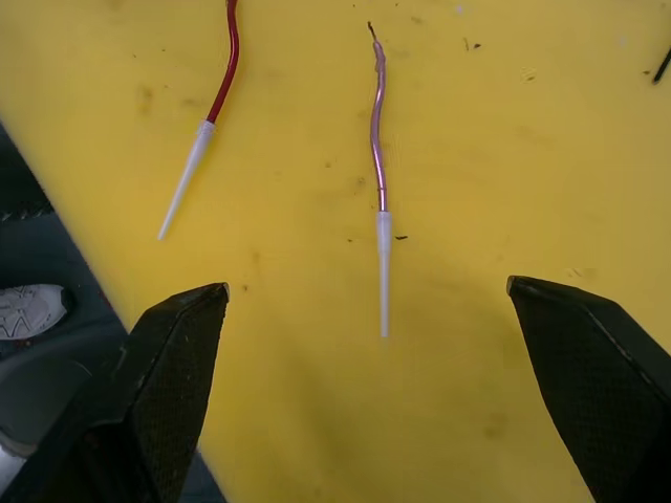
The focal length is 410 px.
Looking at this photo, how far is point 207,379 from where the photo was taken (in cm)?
8.7

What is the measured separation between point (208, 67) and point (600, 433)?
0.545 feet

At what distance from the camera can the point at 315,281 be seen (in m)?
0.131

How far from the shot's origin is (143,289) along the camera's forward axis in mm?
132

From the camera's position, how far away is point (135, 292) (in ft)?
0.433

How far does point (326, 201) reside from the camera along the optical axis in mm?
140

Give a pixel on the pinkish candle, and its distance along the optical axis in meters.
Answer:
[380, 157], 0.144 meters

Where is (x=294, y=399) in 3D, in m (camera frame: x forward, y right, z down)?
(0.113, -0.012, 0.042)

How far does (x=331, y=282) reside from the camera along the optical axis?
13.0cm

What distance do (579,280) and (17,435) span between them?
298 mm

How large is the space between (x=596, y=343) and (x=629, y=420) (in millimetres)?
13

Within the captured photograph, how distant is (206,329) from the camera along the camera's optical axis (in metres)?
0.088

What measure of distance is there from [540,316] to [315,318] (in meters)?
0.063

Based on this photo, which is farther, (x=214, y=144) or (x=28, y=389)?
(x=28, y=389)

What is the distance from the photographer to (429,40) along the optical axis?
0.162 meters

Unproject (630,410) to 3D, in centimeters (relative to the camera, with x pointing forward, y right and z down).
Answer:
(6.3, 4.6, 2.5)

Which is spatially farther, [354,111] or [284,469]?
[354,111]

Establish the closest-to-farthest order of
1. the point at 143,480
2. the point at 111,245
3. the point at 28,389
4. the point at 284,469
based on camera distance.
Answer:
the point at 143,480 → the point at 284,469 → the point at 111,245 → the point at 28,389
